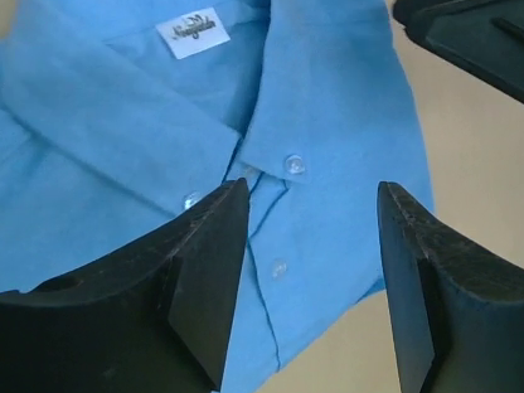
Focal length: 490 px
The light blue thin cloth shirt at (102, 135) is located 114 mm from the end effector's fingertips.
